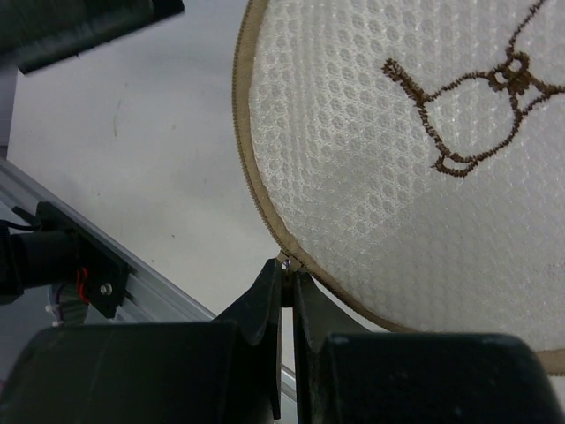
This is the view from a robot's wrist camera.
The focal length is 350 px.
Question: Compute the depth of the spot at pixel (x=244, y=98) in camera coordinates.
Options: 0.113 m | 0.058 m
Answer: 0.113 m

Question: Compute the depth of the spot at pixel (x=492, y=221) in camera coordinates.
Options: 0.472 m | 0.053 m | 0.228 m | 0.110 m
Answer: 0.110 m

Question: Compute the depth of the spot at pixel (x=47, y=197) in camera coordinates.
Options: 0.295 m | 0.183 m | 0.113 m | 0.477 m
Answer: 0.477 m

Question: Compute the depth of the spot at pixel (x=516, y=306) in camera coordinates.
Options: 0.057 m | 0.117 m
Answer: 0.117 m

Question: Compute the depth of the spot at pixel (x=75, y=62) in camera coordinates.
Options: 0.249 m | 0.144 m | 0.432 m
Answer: 0.432 m

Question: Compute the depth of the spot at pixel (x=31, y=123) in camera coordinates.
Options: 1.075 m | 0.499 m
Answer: 0.499 m

